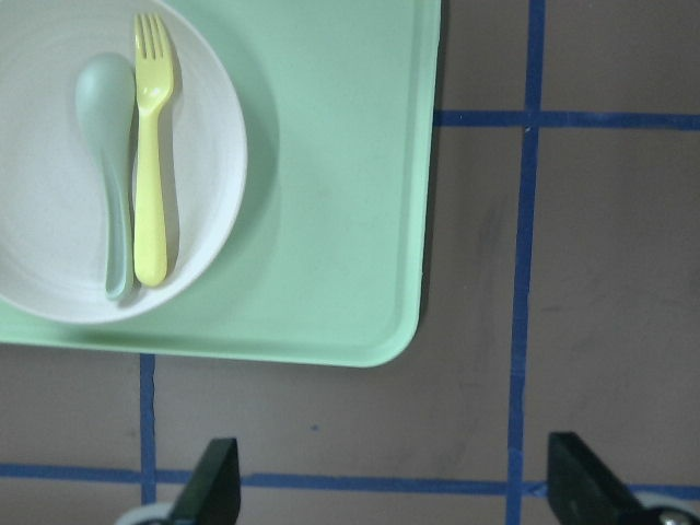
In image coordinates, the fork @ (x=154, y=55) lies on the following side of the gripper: left.
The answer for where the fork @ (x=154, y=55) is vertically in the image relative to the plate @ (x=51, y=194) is up.
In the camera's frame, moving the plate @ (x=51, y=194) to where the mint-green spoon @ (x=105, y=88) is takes 4.5 cm right, 5.9 cm up and 2.3 cm back.
